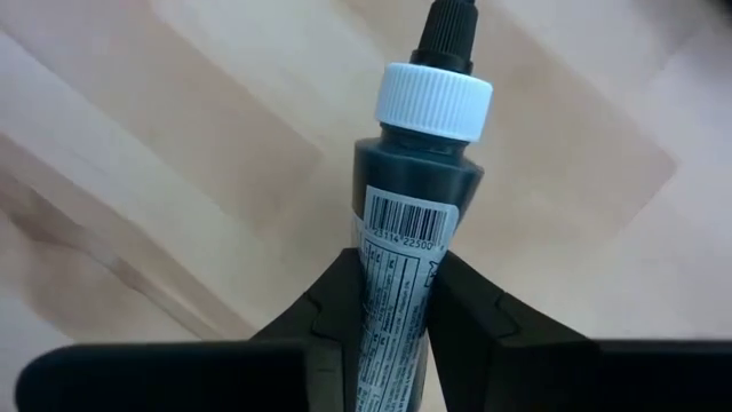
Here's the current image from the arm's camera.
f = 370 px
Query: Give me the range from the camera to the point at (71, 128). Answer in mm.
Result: 152 mm
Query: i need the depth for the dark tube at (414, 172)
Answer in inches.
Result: 3.2 in
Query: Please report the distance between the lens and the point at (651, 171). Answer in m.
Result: 0.148 m
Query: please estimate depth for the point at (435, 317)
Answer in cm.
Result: 8.9 cm
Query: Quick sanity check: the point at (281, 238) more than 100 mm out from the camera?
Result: Yep
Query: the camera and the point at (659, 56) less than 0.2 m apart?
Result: Yep
